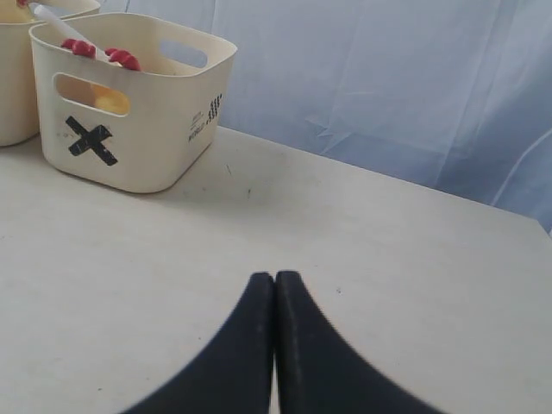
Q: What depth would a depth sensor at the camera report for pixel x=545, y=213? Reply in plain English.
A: Looking through the camera, pixel x=545, y=213 is about 75.3 centimetres away.
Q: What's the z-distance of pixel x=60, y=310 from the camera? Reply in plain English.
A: The depth of pixel x=60, y=310 is 32.7 centimetres.
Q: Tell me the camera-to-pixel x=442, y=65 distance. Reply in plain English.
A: In camera coordinates, pixel x=442, y=65 has a depth of 69.4 centimetres.
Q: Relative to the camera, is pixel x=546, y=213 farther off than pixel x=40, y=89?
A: yep
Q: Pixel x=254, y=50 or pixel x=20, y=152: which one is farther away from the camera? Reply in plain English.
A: As for pixel x=254, y=50 and pixel x=20, y=152, the farther away is pixel x=254, y=50.
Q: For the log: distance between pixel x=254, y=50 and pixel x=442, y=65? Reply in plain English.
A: The straight-line distance between pixel x=254, y=50 and pixel x=442, y=65 is 32.1 centimetres.
